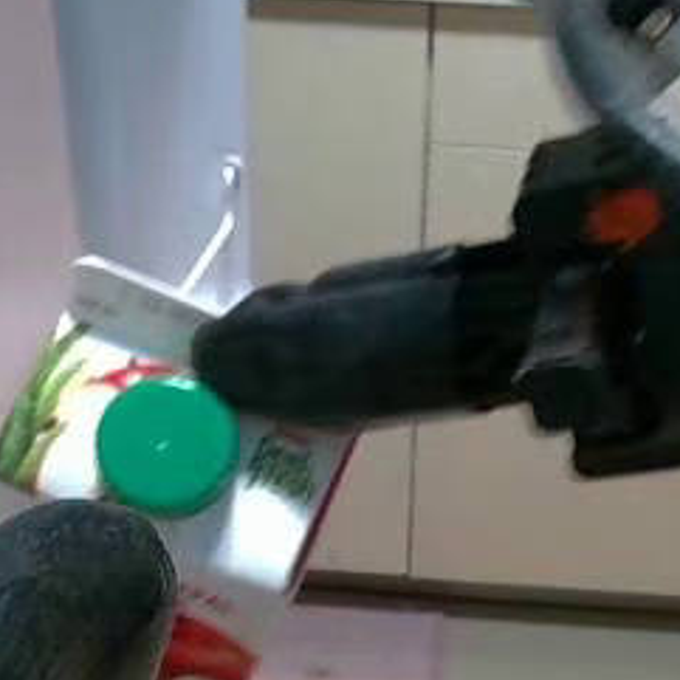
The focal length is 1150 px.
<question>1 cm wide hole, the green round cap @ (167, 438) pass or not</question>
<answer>no</answer>
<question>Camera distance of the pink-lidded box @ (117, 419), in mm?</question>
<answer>Its depth is about 217 mm.</answer>
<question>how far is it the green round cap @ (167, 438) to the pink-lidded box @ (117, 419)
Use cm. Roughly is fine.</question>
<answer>My estimate is 1 cm.</answer>
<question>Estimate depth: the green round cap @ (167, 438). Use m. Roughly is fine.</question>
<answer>Its depth is about 0.22 m.</answer>
